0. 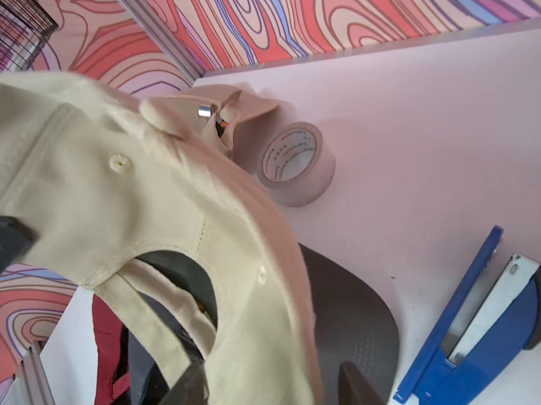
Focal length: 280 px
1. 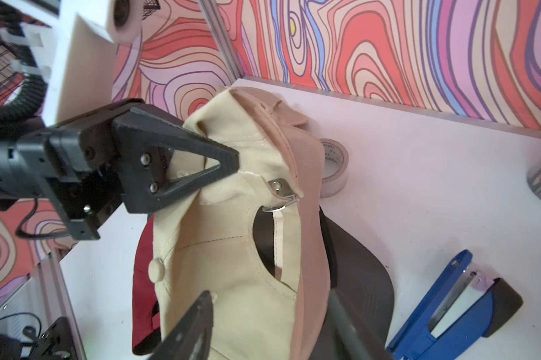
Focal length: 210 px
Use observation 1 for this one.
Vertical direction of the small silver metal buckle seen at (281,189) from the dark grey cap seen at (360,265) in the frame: up
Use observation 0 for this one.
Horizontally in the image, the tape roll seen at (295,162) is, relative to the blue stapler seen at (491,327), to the left.
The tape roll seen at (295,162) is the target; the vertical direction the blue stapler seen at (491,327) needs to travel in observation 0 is up.
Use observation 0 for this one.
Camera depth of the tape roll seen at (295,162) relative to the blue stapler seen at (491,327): farther.
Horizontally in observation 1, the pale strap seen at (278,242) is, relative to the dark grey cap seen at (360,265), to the left.
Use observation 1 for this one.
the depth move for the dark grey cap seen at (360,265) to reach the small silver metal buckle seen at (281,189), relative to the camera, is closer
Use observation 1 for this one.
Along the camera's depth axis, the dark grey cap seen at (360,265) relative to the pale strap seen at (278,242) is farther.
